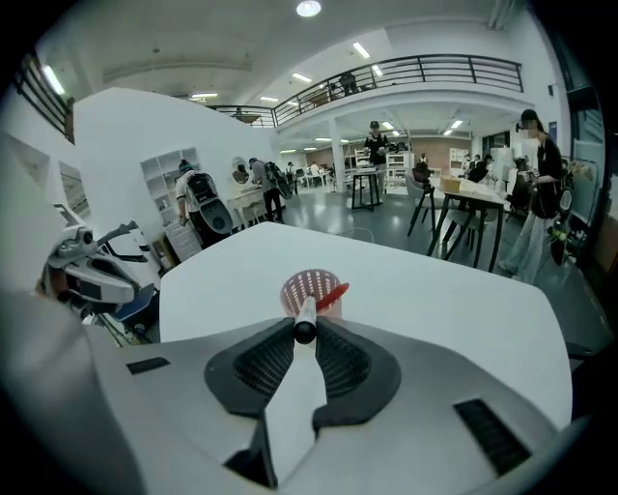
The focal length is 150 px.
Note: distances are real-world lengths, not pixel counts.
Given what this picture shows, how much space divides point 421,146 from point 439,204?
14.181ft

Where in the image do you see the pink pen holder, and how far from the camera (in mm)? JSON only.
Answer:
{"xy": [300, 287], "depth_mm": 231}

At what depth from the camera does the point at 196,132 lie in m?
1.909

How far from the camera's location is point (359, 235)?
2.061 m

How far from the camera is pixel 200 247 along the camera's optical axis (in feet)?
6.882

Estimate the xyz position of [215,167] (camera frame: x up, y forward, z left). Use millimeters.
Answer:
(1493, 2396, 1786)

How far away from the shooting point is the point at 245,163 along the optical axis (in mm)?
3003

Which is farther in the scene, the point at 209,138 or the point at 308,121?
the point at 308,121

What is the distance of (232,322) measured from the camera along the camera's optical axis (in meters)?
0.275

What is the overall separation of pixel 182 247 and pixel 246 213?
1.444 m

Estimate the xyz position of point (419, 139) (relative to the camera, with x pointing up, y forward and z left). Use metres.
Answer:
(3.573, 3.620, -3.846)

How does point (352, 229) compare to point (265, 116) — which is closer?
point (352, 229)

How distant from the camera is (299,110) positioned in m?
3.992

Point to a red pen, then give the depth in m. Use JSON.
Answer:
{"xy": [330, 297], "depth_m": 0.176}

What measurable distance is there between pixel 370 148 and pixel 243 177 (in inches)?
111.00

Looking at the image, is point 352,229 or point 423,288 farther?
point 352,229

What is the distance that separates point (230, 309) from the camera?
0.308 meters

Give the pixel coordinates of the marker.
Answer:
[306,314]

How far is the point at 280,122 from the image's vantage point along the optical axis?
450.7 cm

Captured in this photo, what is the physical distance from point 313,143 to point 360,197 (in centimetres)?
325.6
